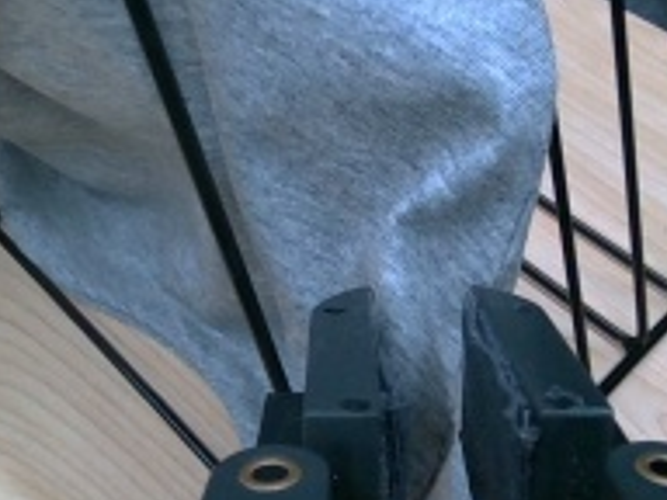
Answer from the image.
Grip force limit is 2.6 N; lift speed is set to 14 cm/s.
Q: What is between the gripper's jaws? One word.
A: Fabric
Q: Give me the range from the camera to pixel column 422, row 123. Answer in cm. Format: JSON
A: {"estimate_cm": 12.5}
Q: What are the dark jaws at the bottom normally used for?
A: Gripping and holding things
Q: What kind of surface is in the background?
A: Light wood-grain surface
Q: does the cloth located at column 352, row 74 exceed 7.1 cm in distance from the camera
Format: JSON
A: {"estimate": true}
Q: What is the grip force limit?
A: 2.6 N
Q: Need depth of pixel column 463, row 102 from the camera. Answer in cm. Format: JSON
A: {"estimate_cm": 12.0}
